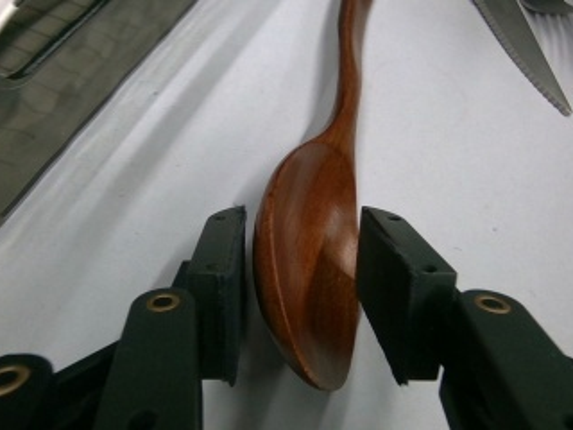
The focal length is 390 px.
Query: please estimate depth for pixel [217, 393]
[a] 3.8 inches
[b] 19.5 inches
[c] 11.4 inches
[d] 6.6 inches
Result: a
Query: Pick the farther one: pixel [228, 223] or pixel [294, 115].
[a] pixel [294, 115]
[b] pixel [228, 223]
Result: a
Query: What's the difference between how far pixel [498, 233] is and how far pixel [8, 235] is from the camera?
Result: 0.9 inches
Query: 2 inches — is pixel [301, 187] closer than that to the camera?
[a] No
[b] Yes
Result: a
Query: Depth reading at pixel [360, 239]?
[a] 0.4 inches
[b] 0.8 inches
[c] 3.6 inches
[d] 1.7 inches
Result: c
